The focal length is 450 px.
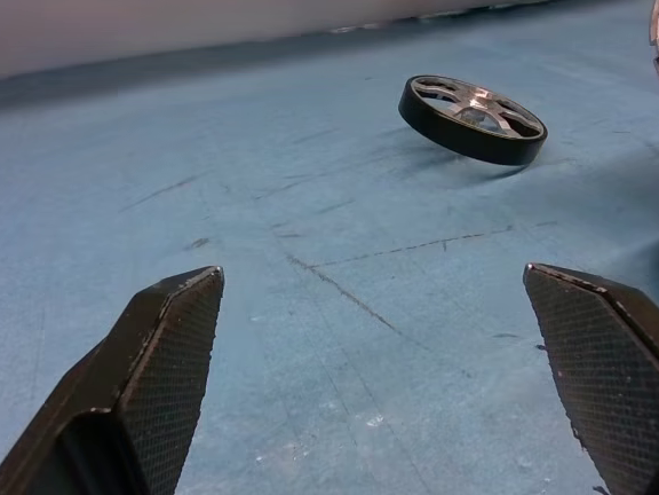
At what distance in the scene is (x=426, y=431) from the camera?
0.129 m

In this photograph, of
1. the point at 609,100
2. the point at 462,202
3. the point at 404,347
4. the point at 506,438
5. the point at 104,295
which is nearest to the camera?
the point at 506,438

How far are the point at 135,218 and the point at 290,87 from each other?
203mm

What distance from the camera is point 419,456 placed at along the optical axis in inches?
4.85

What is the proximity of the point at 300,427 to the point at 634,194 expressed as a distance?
0.190m

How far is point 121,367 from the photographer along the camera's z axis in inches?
2.58

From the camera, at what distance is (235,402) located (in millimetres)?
141

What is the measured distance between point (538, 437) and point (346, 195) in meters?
0.146

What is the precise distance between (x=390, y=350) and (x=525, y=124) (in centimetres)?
16.8

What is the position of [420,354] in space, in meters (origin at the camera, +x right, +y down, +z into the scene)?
(0.031, 0.036, 0.151)

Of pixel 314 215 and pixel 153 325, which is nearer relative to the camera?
pixel 153 325

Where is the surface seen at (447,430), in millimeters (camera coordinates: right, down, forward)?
(34, 53, 129)

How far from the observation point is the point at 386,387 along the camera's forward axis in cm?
14.2

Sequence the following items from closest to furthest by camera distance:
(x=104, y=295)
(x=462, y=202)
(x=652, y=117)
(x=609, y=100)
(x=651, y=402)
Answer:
(x=651, y=402), (x=104, y=295), (x=462, y=202), (x=652, y=117), (x=609, y=100)

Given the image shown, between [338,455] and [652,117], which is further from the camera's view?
[652,117]

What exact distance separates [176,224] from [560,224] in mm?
181

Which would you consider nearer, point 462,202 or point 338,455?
point 338,455

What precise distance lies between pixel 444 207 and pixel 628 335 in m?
0.155

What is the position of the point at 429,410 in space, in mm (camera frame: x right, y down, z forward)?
(30, 49, 134)

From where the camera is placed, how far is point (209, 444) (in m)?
0.129

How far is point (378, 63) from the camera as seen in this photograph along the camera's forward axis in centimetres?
41.7

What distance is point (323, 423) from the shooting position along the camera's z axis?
0.134 metres

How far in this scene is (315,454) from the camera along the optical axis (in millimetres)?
126
